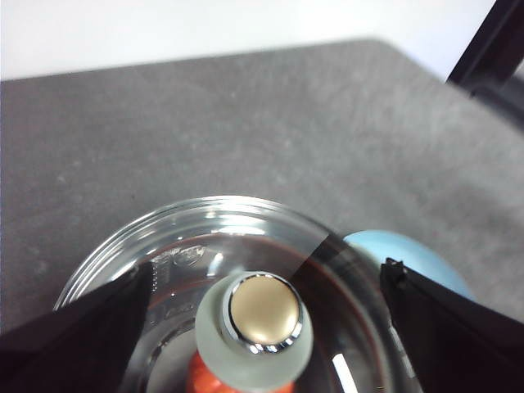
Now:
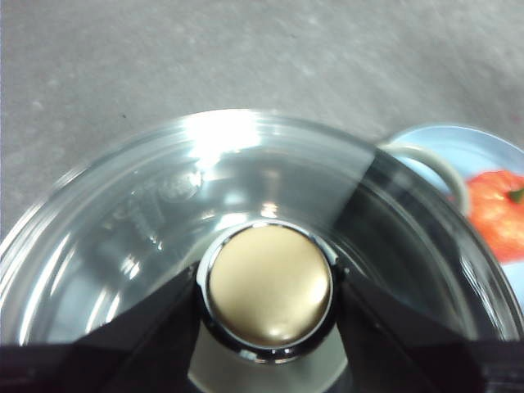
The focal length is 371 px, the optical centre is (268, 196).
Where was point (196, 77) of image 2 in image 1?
[194, 174]
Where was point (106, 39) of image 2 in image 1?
[125, 136]
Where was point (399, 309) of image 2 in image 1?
on the gripper
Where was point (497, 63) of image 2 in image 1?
[422, 191]
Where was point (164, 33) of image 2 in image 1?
[173, 137]
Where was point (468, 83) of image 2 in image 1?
[400, 204]
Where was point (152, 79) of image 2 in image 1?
[159, 171]
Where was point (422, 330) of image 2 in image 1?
on the gripper
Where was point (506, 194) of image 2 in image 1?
hidden
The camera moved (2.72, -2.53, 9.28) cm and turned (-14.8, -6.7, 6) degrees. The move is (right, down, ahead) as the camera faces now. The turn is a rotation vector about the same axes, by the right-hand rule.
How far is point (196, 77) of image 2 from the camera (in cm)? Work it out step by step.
Same point in image 1: (194, 174)
Lens distortion: small
Without the rotation = (194, 174) rotated by (14.8, 6.7, -6) degrees = (229, 81)
Disparity in x = 229 - 196 = 33 px
Pixels from centre = 229 - 268 = -39 px
Depth = (focal length · move right - pixels from centre · move ahead) / disparity = (371 · 2.72 - (-39) · 9.28) / 33 = (1009.12 - (-361.92)) / 33 = 1371.04 / 33 = 41.5 cm
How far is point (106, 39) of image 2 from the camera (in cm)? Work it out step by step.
Same point in image 1: (125, 136)
Lens distortion: small
Without the rotation = (125, 136) rotated by (14.8, 6.7, -6) degrees = (154, 50)
Disparity in x = 154 - 106 = 48 px
Pixels from centre = 154 - 268 = -114 px
Depth = (focal length · move right - pixels from centre · move ahead) / disparity = (371 · 2.72 - (-114) · 9.28) / 48 = (1009.12 - (-1057.92)) / 48 = 2067.04 / 48 = 43.1 cm
